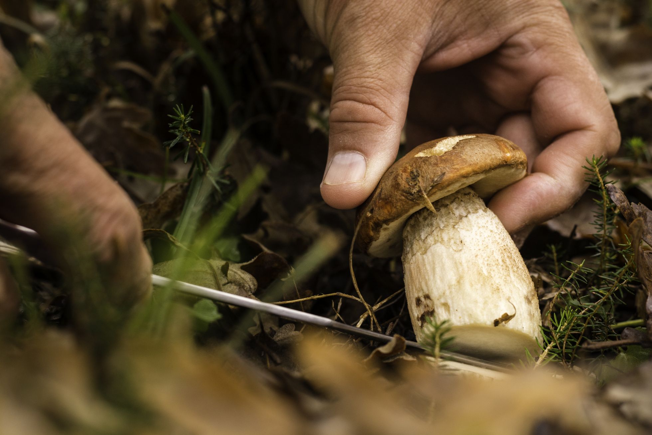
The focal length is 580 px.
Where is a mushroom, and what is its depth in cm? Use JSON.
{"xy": [456, 244], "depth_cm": 19.0}
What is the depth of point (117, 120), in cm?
27.9
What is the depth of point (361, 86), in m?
0.221
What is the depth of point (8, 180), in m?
0.129
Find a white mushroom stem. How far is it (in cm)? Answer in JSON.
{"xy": [465, 269], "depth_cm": 18.4}
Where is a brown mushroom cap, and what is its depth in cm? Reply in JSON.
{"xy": [435, 184], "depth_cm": 17.8}
